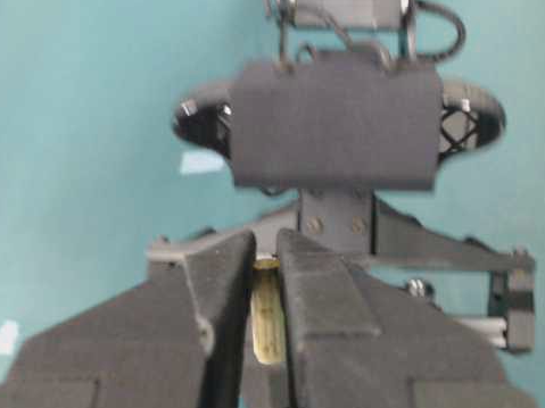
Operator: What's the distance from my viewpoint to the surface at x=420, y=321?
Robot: 3.8 inches.
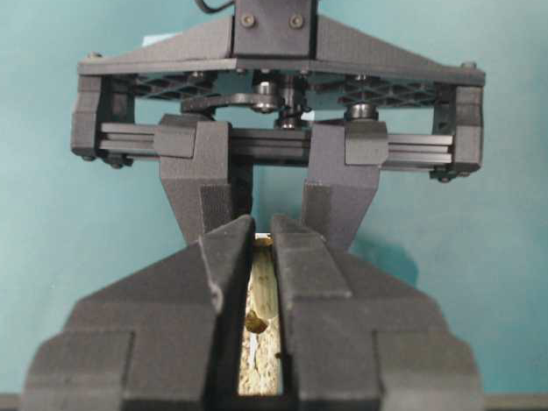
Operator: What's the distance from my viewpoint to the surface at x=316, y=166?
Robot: 7.8 inches.
